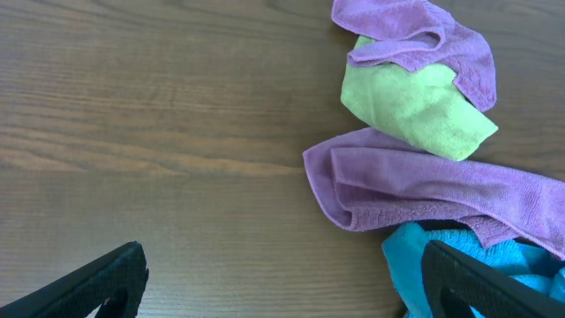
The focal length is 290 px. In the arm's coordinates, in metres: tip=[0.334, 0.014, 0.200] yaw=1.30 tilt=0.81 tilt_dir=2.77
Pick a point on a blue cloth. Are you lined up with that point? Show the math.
Blue cloth: pixel (523, 261)
Going straight down, the gripper lands at: (258, 268)
Error right in the image ≈ 0.269 m
Error up in the image ≈ 0.008 m
Image right, in the arm's axes = (cos(yaw), sin(yaw)) = (cos(1.30), sin(1.30)) = (0.267, 0.964)
Image up, in the arm's axes = (-sin(yaw), cos(yaw)) = (-0.964, 0.267)
Move = error right × image right + error up × image up = 0.269 × (0.267, 0.964) + 0.008 × (-0.964, 0.267) = (0.064, 0.261) m
Goal = tip + move = (0.334, 0.014) + (0.064, 0.261) = (0.398, 0.275) m
Distance to move = √(0.064² + 0.261²) = 0.269 m
Lined up (within 0.02 m)? 0.269 ≥ 0.02, so no
